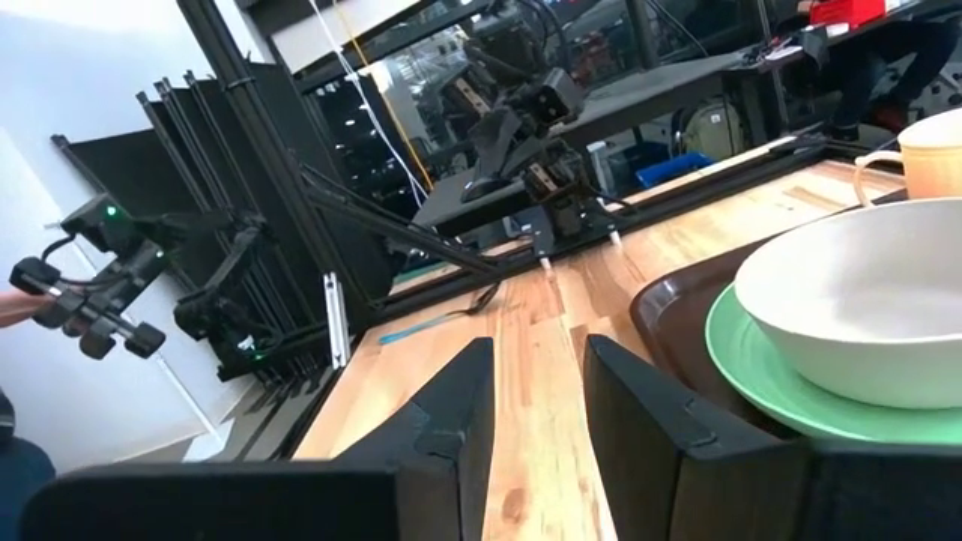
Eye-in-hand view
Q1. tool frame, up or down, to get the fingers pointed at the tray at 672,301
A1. down

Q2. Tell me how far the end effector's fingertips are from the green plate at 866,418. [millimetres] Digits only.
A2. 266

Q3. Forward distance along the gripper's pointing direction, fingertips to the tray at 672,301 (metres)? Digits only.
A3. 0.349

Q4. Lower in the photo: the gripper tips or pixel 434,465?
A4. pixel 434,465

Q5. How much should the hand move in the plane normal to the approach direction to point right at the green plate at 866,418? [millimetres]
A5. right: 202, down: 117

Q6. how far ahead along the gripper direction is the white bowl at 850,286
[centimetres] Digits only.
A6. 23.2

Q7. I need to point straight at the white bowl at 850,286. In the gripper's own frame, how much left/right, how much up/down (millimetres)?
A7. right: 255, down: 79

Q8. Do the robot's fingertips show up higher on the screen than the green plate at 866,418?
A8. yes

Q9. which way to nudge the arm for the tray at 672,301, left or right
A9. right

